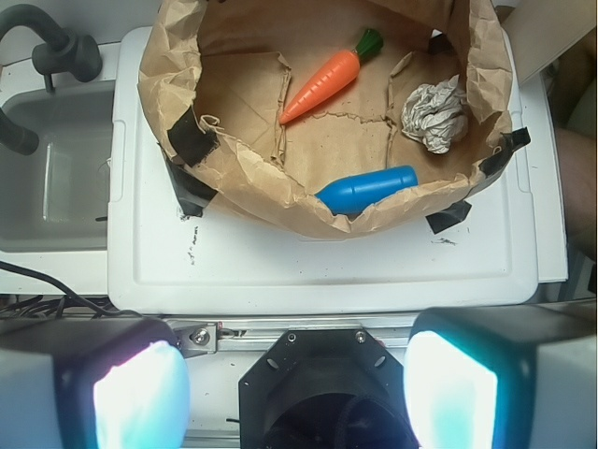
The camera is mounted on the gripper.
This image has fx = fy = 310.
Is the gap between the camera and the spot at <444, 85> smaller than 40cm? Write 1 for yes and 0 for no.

1

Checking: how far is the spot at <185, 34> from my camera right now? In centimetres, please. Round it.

Approximately 20cm

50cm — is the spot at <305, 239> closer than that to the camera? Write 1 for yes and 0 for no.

1

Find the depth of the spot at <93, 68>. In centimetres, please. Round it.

Approximately 32cm

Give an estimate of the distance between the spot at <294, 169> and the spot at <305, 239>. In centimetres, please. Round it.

Approximately 7cm

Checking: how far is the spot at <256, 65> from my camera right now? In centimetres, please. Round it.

Approximately 30cm

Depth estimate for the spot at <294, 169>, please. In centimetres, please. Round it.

Approximately 30cm

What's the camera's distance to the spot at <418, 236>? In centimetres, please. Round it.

Approximately 29cm

